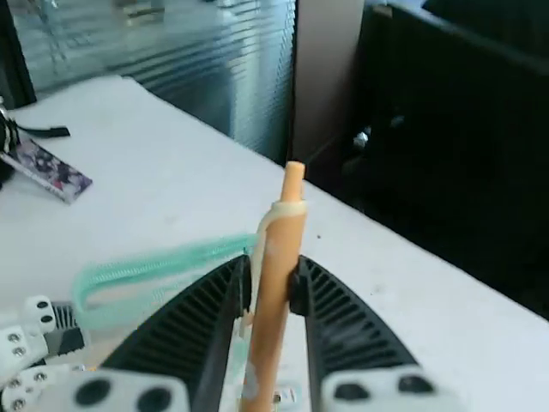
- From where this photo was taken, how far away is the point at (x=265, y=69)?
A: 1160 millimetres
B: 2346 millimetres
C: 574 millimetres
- A
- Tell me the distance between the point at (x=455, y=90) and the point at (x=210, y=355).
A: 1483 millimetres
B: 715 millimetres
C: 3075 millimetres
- B
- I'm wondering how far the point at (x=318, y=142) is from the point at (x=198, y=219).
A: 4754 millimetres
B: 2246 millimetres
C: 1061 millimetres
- C
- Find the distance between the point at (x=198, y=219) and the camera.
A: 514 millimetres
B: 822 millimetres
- A
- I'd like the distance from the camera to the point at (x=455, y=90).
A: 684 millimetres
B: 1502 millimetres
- A
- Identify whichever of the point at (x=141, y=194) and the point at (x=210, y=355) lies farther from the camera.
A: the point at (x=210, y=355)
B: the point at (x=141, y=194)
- B
